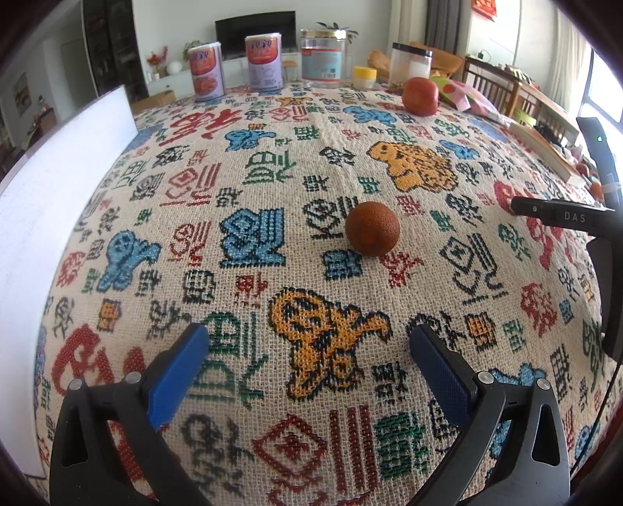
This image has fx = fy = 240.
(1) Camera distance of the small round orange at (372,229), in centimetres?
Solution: Maybe 12.2cm.
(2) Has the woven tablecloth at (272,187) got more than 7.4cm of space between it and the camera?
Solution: Yes.
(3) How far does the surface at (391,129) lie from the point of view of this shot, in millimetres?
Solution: It's roughly 258mm from the lens.
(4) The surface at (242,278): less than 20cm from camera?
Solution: Yes.
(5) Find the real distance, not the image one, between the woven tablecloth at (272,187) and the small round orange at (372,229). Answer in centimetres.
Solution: Around 9.4cm, point to point.
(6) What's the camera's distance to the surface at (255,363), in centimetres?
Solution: Its depth is about 10.4cm.
